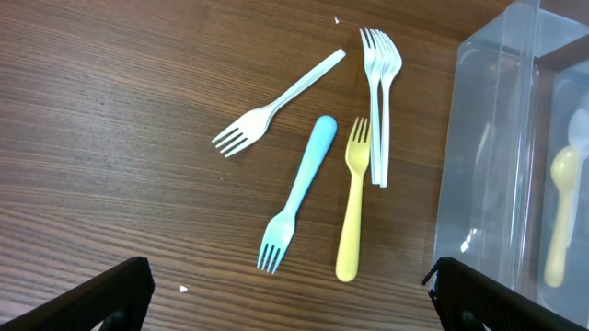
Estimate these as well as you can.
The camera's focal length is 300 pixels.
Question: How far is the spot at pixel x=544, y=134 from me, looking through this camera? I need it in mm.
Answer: About 350 mm.

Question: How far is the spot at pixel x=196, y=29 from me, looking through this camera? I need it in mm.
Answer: About 284 mm.

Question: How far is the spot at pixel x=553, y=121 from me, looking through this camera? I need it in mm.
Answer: About 355 mm.

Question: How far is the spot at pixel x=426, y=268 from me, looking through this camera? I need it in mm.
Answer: About 309 mm.

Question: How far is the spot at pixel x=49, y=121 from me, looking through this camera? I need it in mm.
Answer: About 252 mm.

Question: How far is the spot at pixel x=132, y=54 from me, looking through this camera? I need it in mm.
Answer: About 270 mm.

